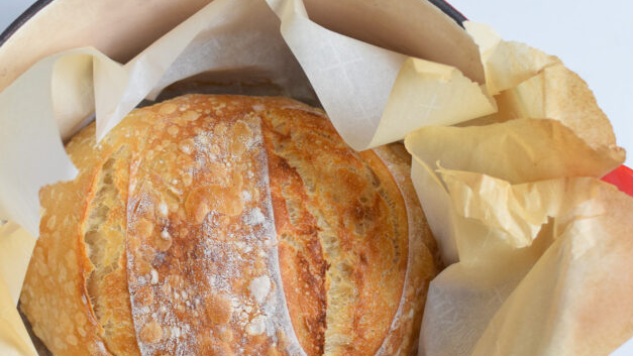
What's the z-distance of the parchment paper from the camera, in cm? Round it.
about 57 centimeters
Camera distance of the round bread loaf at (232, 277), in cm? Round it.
about 56 centimeters
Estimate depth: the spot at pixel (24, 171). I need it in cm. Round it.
about 52 centimeters
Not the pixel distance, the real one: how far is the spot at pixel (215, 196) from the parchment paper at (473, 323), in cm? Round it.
about 13 centimeters
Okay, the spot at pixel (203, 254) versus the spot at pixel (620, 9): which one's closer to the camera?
the spot at pixel (203, 254)
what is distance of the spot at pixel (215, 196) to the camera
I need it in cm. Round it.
about 56 centimeters
